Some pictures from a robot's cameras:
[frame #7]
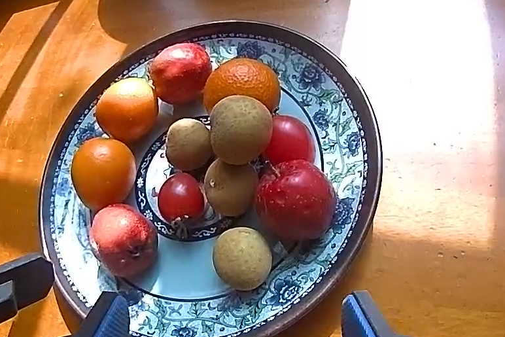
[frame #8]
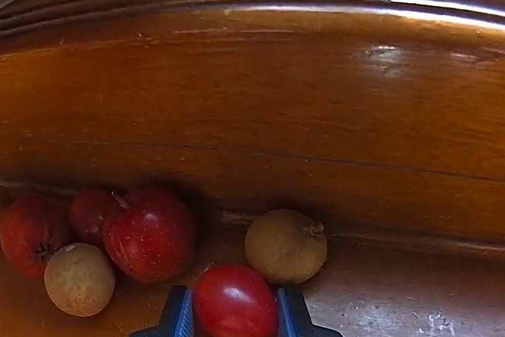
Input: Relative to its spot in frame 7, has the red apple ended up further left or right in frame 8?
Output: Left.
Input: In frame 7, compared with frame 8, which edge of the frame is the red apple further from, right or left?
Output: Left.
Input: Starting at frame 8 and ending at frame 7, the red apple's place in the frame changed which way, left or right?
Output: Right.
